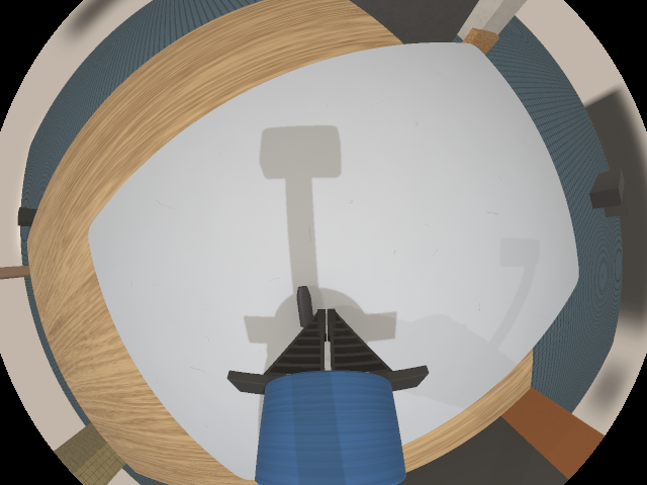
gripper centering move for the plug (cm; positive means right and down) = [-1.5, -0.5]
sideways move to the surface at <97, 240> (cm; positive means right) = -27.2
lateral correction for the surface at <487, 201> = right
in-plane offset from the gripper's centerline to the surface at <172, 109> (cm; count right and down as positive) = [-16.0, -15.6]
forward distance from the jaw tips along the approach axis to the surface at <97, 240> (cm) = 3.5
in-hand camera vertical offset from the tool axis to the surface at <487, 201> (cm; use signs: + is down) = -6.9
